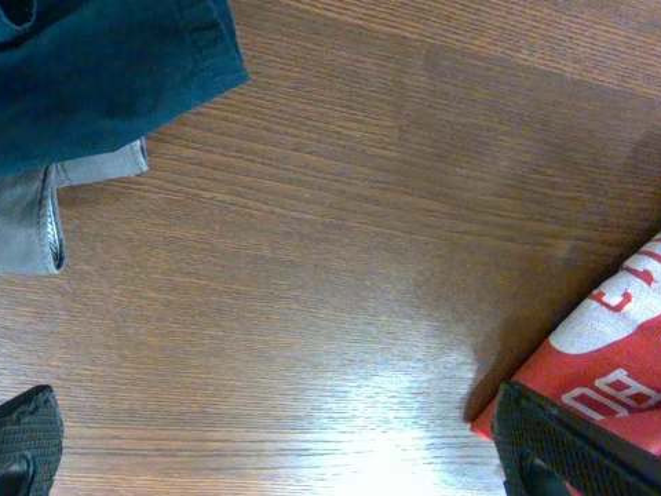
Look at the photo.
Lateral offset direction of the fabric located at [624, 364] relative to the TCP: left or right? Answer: The answer is right.
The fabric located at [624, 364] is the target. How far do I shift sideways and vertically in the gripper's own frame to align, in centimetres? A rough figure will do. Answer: The gripper should go 21 cm to the right and 11 cm down.
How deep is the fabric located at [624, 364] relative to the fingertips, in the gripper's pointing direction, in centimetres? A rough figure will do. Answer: Roughly 14 cm ahead of the tips.
